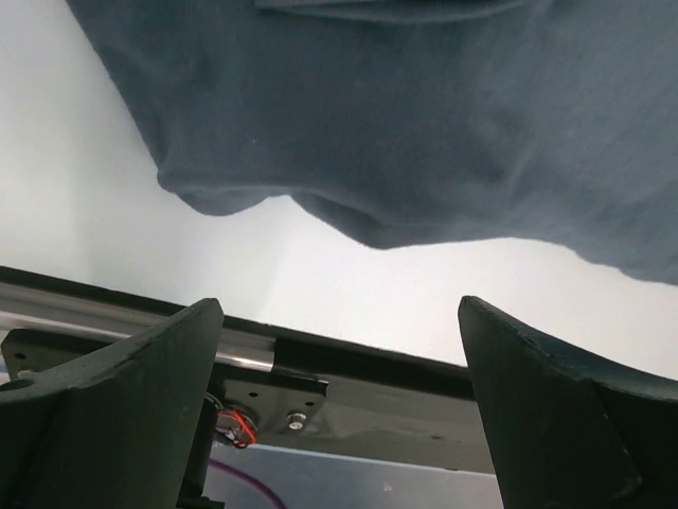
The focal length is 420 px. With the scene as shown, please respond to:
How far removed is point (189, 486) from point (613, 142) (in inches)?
10.93

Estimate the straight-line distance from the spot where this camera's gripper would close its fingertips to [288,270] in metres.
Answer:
0.074

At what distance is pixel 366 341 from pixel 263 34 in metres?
0.187

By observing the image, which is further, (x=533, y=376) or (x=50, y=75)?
(x=50, y=75)

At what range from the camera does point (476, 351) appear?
0.433ft

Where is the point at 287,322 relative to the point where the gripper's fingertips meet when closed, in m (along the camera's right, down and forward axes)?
(-0.030, 0.023, 0.099)

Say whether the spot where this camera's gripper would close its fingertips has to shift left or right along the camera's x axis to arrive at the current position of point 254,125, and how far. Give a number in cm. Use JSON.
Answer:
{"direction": "left", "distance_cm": 2.7}

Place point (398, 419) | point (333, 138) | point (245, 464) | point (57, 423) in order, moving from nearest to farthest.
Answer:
point (57, 423), point (333, 138), point (398, 419), point (245, 464)

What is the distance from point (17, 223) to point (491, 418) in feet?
0.714

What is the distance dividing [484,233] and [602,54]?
71 mm

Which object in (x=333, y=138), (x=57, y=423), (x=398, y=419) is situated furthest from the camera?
(x=398, y=419)

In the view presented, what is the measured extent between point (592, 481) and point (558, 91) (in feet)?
0.421

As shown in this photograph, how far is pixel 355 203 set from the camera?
0.460 ft

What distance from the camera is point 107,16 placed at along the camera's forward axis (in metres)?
0.130

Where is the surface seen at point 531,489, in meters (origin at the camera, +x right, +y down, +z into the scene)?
(0.044, 0.054, 0.094)

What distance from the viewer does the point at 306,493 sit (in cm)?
44.1

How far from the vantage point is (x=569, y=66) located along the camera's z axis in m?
0.141

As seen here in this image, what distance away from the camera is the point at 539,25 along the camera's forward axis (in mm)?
130

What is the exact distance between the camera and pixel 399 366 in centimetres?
29.0

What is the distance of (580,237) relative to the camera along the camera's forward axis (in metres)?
0.182

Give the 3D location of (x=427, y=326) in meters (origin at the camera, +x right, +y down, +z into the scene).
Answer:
(0.053, 0.044, 0.254)

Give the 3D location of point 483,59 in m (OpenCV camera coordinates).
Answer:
(0.047, -0.064, 0.135)

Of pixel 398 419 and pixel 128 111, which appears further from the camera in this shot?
pixel 398 419

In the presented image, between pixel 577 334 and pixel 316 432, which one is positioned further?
pixel 316 432

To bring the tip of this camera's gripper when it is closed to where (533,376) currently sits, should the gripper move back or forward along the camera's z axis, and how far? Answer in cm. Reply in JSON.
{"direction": "back", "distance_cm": 5.8}

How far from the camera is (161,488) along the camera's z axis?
0.101m

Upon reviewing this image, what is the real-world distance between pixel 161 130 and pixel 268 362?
0.168m
